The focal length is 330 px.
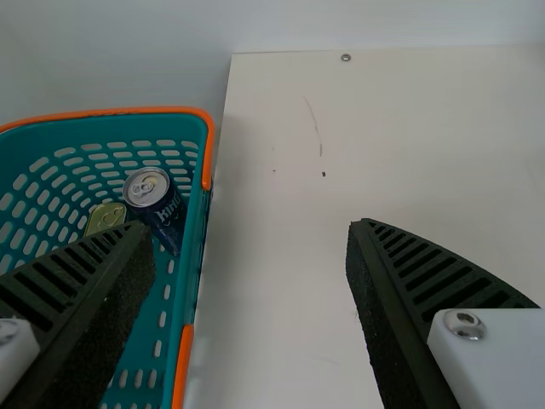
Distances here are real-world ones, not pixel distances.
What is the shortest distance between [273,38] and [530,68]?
356mm

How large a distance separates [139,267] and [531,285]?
0.355m

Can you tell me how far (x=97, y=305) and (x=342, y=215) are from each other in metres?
0.304

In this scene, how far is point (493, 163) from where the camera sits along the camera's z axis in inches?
14.87

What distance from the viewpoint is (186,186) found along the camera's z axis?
1.637 feet

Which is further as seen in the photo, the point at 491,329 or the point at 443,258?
the point at 443,258

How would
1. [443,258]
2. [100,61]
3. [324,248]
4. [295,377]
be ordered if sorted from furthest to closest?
[100,61], [324,248], [295,377], [443,258]

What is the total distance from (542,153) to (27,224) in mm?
621

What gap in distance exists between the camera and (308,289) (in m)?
0.321

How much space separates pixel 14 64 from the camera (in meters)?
0.494

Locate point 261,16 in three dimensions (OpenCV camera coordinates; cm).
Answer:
(-1.6, -25.2, 45.5)

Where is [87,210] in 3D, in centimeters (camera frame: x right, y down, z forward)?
(-28.3, 1.8, 50.4)

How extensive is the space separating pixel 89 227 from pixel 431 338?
0.504 metres

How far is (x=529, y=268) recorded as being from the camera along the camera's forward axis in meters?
0.316

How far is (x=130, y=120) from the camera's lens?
0.406 m

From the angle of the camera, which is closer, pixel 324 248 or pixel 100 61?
pixel 324 248

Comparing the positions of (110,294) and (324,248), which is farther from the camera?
(324,248)

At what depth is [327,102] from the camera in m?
0.442

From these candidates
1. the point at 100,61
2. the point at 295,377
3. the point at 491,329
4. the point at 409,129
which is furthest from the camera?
the point at 100,61

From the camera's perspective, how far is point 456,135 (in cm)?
40.0

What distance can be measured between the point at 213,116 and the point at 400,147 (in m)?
0.351

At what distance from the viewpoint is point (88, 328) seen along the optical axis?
0.072 m

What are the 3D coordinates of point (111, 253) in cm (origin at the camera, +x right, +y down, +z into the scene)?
(-4.7, 1.6, 9.7)
